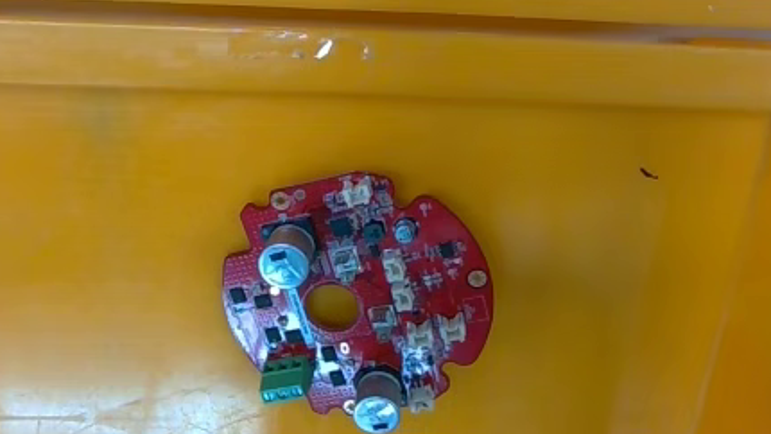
The straight-line distance between the near-L bin near (x=103, y=217) and the board near (x=354, y=300) is 8.8 cm.
The depth of the board is 24.4 cm.
Side to side, the width of the board is about 9.1 cm.
The distance from the camera to the near-L bin comes out to 23.2 cm.
